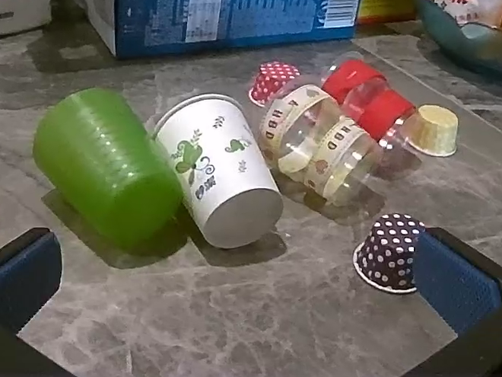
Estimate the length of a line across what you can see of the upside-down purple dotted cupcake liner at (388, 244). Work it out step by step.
True size ≈ 4.7 cm
Opposite edges: (381, 290), (394, 213)
Size in the image = √((394 − 381)² + (290 − 213)²) = 78 px
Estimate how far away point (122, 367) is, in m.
0.25
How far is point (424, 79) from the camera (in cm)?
60.0
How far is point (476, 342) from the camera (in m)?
0.07
